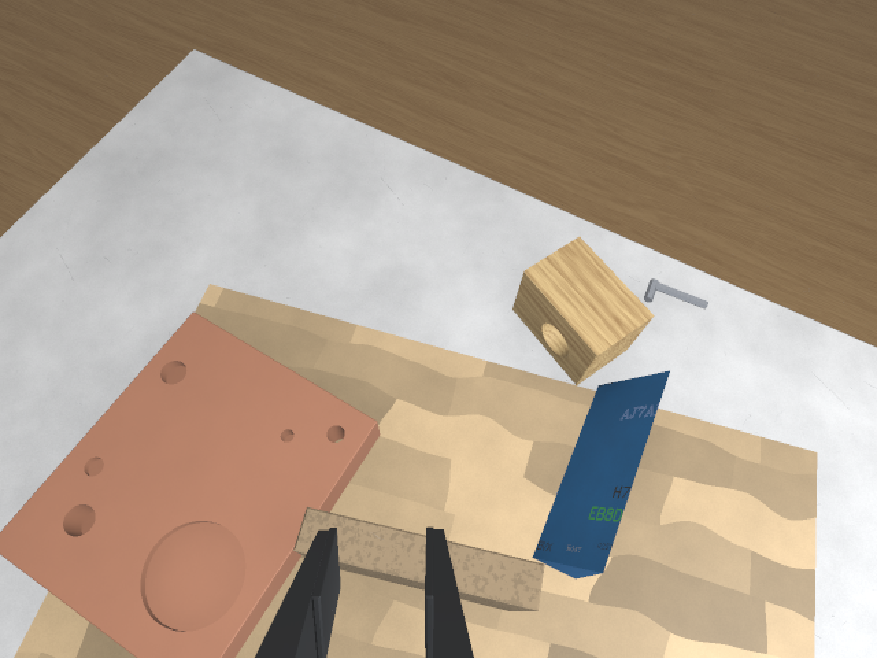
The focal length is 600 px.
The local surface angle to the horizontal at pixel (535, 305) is 90°.
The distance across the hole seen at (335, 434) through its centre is 9 mm.
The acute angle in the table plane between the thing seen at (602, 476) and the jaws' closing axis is 64°.
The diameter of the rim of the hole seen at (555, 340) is 24 mm.
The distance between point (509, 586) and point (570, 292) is 163 mm.
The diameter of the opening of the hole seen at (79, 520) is 15 mm.
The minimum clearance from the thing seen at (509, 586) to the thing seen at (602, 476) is 13 mm.
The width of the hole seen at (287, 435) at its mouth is 7 mm.
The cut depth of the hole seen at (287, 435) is 10 mm.
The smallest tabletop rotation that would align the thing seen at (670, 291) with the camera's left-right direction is 25°.
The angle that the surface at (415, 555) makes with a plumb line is 90°.
